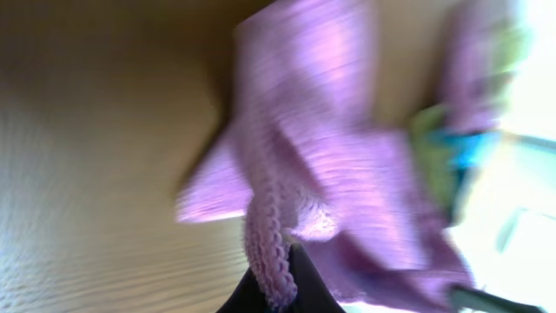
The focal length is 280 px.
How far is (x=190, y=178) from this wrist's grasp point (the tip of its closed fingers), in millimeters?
89

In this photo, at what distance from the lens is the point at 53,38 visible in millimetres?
102

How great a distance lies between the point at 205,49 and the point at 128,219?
9.6 cm

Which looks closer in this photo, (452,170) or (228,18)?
(228,18)

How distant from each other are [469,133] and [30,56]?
473 mm

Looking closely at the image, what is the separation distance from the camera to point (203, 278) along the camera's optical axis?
20.0 cm

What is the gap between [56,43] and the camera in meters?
0.102

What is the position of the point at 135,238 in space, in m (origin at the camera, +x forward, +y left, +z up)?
(0.152, 0.078, -0.044)

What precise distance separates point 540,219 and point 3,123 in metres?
3.419

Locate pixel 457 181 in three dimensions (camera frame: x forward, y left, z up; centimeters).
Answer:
(42.0, -26.6, -3.6)

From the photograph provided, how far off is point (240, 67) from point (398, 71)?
0.730 ft

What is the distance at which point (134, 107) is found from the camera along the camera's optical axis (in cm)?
12.9

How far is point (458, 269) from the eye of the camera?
210mm

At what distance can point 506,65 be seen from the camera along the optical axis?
0.417 m

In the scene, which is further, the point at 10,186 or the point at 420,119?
the point at 420,119

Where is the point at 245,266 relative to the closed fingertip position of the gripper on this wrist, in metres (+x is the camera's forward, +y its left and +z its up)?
(0.136, 0.028, -0.056)

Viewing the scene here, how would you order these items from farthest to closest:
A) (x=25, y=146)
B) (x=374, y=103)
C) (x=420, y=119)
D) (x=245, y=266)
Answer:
(x=420, y=119)
(x=374, y=103)
(x=245, y=266)
(x=25, y=146)

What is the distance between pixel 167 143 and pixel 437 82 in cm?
39.0

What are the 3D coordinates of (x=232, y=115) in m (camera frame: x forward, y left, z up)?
(0.171, 0.029, 0.025)

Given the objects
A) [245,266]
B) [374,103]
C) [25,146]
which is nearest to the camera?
[25,146]

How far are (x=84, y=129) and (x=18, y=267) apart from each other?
0.211ft

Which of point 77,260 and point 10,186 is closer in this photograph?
point 10,186

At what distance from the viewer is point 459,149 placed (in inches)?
16.04

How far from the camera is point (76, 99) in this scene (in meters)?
0.112

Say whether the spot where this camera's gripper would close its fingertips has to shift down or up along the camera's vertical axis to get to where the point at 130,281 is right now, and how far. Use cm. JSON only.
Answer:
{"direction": "down", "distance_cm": 3.6}

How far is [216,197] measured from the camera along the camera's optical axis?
0.572ft

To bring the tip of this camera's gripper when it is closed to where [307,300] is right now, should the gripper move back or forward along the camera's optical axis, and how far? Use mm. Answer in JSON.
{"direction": "back", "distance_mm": 37}
